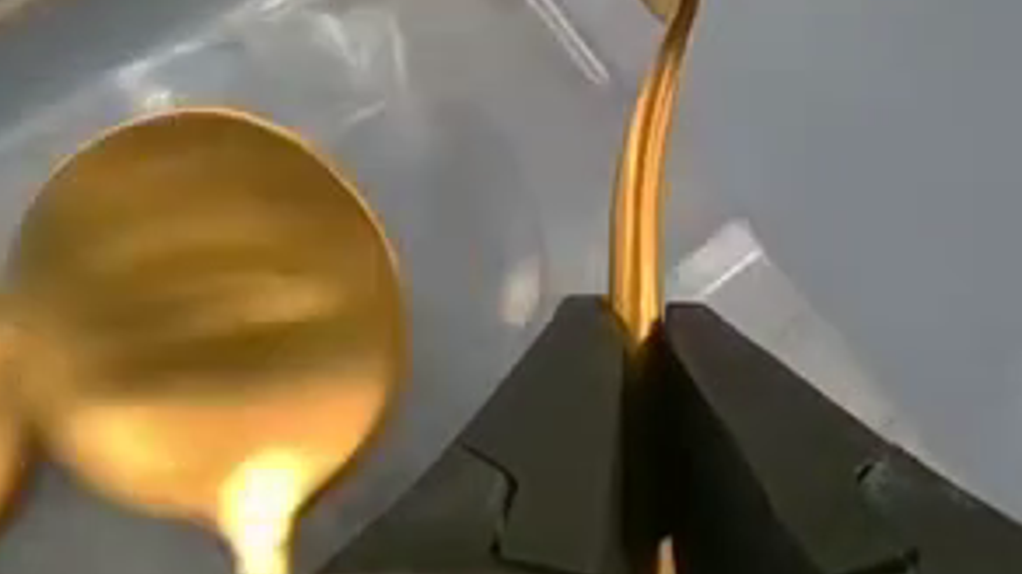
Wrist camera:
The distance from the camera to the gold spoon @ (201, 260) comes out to 0.142 meters.
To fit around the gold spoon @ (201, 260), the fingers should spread 0.050 meters.
